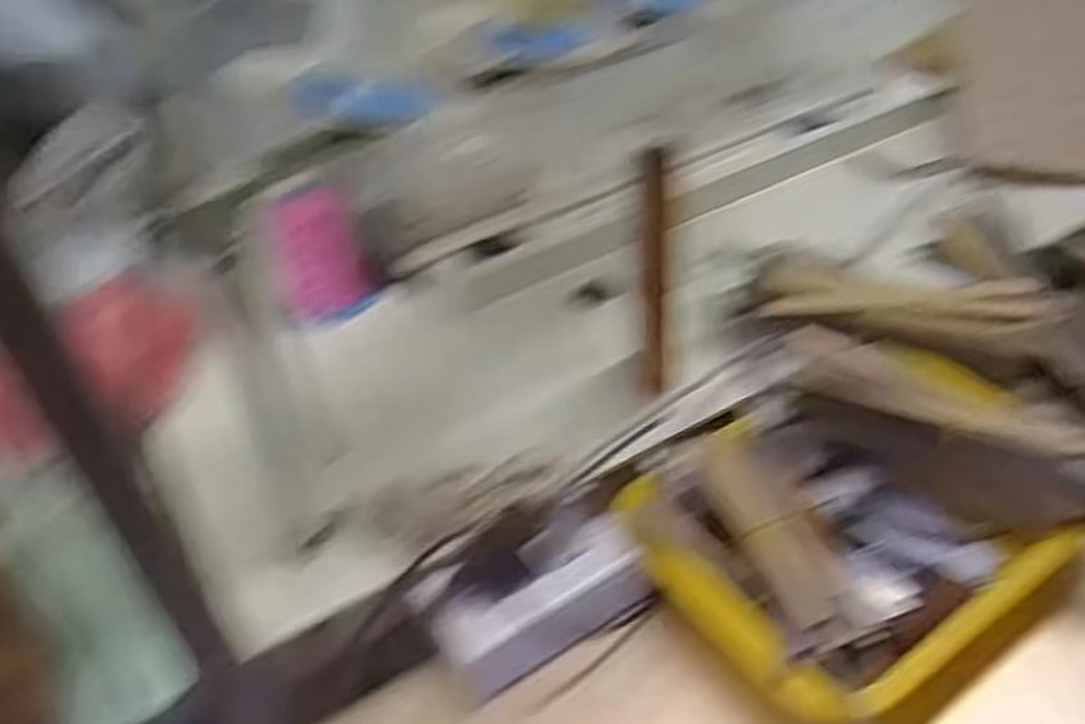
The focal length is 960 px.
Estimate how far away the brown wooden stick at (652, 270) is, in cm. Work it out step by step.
Endpoints: (655, 146), (653, 395)
Real size: about 15.8 cm
Size in pixels = sqrt((655 - 653)^2 + (395 - 146)^2) = 249 px
Distance from the camera = focal length * real size / size in pixels = 960 * 15.8 / 249 = 60.9 cm
